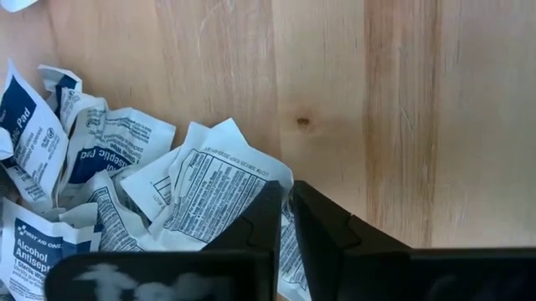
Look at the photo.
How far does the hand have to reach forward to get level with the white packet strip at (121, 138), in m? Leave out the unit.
0.007

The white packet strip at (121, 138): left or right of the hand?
left

